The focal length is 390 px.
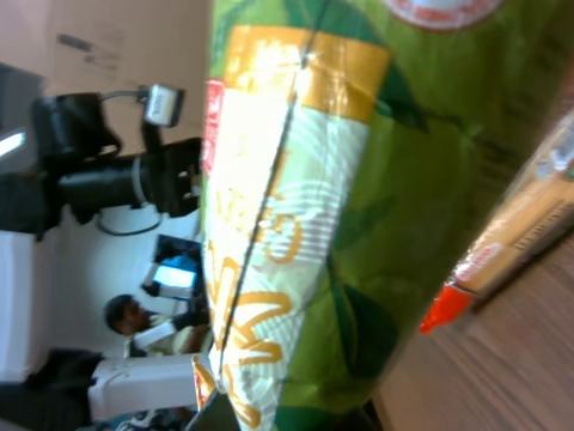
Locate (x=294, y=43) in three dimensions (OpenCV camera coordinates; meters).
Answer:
(0.001, -0.027, 0.060)

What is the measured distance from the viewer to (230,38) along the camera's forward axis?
0.066m

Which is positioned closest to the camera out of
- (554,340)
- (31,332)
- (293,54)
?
(293,54)

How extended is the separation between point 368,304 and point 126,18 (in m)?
0.745

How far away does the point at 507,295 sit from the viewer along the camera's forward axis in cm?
35.4

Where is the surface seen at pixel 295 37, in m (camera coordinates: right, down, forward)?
(0.001, -0.028, 0.060)

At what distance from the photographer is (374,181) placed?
0.061m

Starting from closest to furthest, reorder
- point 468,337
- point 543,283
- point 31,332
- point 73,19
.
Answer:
point 543,283 < point 468,337 < point 31,332 < point 73,19

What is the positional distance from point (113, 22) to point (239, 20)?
2.361 ft

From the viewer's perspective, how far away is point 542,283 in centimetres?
32.2

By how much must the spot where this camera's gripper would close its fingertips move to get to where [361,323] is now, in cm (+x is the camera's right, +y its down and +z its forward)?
(1.4, -1.6, -2.7)

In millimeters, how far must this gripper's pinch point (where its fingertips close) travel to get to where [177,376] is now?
453

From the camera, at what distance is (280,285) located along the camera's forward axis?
0.067 metres

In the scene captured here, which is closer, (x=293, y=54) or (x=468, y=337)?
(x=293, y=54)

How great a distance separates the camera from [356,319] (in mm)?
67

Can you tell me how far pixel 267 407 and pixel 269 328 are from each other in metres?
0.013

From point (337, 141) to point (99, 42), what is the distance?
2.410ft

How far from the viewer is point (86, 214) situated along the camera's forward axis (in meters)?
0.424

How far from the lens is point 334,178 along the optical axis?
6.2 centimetres

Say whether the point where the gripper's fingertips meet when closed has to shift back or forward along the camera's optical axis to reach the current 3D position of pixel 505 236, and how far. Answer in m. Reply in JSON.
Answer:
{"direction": "forward", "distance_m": 0.218}

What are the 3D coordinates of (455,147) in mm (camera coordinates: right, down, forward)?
(27, -11, 62)

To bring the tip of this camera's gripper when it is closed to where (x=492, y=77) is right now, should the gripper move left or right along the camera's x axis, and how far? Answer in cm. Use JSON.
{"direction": "right", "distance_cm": 3.3}

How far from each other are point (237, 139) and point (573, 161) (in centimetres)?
28.6

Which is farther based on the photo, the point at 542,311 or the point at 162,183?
the point at 162,183

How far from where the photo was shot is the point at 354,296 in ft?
0.218

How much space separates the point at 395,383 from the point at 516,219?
27.5 centimetres

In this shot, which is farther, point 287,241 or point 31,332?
point 31,332
